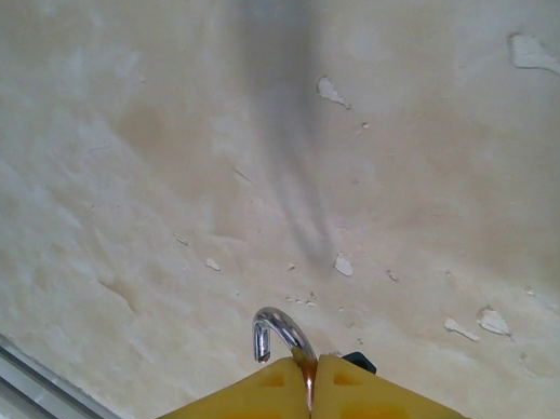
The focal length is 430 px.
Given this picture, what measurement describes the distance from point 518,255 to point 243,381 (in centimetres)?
7.9

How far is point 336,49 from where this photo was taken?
0.391 feet

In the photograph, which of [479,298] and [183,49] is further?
[183,49]

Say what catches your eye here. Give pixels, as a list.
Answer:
- padlock [282, 332]

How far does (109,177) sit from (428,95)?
132 mm

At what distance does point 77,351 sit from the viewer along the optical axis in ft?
0.77

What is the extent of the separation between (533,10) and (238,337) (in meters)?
0.14

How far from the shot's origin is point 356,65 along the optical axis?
0.12 m

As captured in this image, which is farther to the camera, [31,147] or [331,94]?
[31,147]

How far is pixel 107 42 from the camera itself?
0.528 ft

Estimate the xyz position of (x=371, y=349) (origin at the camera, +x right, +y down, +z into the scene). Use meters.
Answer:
(0.031, 0.047, 0.141)

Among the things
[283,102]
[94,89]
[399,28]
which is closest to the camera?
[399,28]

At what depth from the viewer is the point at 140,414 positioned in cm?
22.3

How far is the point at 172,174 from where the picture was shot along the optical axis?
163mm

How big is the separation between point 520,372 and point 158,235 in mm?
138

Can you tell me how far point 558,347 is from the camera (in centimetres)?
11.0

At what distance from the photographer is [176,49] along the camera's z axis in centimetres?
14.6

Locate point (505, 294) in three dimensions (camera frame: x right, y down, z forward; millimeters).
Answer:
(63, 24, 114)
